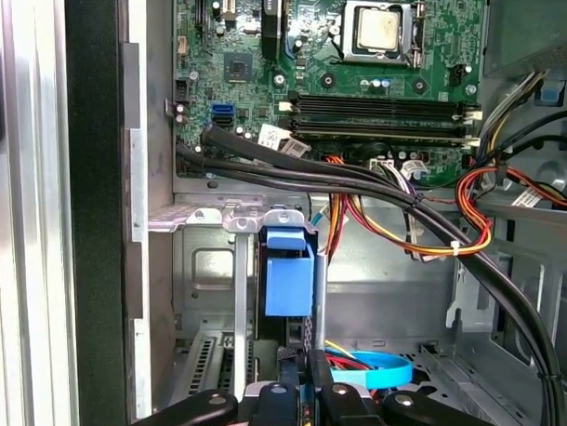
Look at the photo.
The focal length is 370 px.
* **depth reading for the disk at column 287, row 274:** 6in.
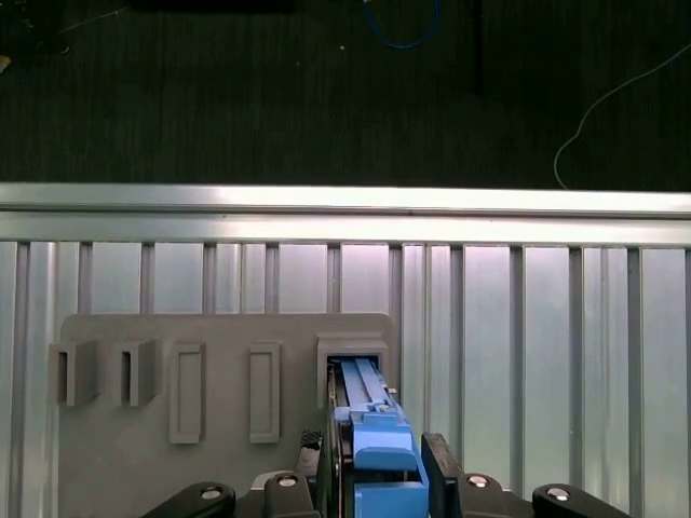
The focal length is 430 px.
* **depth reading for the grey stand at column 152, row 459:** 10in.
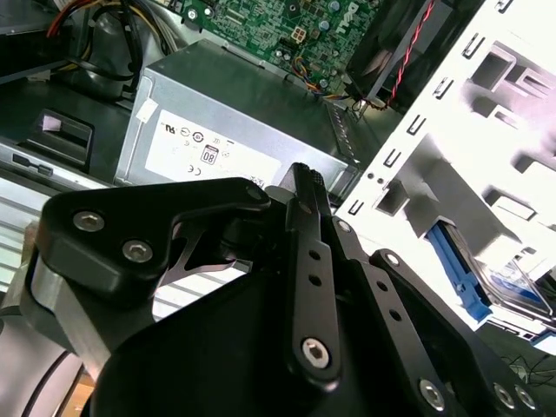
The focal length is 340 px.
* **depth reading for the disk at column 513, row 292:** 12in.
